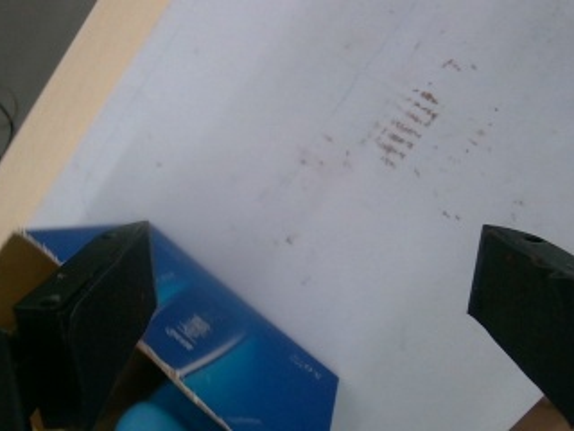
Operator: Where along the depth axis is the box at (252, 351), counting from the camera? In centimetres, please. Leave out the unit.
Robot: 32.4
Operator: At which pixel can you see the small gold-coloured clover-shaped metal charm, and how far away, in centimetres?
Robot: Not in frame
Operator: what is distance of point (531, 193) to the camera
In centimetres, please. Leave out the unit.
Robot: 35.6
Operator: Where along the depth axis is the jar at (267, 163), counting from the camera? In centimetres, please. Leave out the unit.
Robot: No jar in view
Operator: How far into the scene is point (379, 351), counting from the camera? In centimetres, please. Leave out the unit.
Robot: 38.3
